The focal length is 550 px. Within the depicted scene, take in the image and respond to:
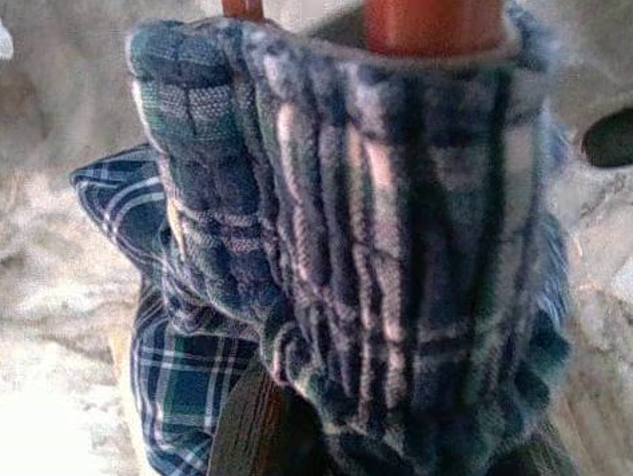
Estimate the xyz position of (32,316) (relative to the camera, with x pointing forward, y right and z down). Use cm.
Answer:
(101.3, -52.5, 14.5)

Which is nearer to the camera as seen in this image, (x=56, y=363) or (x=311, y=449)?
(x=311, y=449)

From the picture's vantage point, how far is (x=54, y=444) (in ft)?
3.539

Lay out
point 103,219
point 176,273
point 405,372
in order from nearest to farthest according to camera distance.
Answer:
1. point 405,372
2. point 176,273
3. point 103,219

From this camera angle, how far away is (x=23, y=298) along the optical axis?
1011 millimetres

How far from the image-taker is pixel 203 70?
0.214ft

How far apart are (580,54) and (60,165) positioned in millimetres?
792

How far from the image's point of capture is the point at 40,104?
35.47 inches

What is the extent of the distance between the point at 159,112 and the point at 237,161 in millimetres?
12

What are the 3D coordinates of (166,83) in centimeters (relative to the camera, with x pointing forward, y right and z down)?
(6.7, -1.8, -1.9)

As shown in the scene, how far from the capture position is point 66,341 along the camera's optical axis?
100.1 cm

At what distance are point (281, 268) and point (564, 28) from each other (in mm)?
693

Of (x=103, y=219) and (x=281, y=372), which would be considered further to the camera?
(x=103, y=219)

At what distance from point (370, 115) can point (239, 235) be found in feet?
0.079

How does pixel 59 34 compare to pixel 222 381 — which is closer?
pixel 222 381

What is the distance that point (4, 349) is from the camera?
1057 mm

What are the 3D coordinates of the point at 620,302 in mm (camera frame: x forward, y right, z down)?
(695, 395, 84)

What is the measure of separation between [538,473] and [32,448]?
126.9 cm

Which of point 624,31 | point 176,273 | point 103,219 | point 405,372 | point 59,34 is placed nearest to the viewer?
point 405,372

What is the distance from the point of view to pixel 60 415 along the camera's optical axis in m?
1.053

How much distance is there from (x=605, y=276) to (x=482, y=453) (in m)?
0.725

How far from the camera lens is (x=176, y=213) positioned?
74mm

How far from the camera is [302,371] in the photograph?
0.213 feet
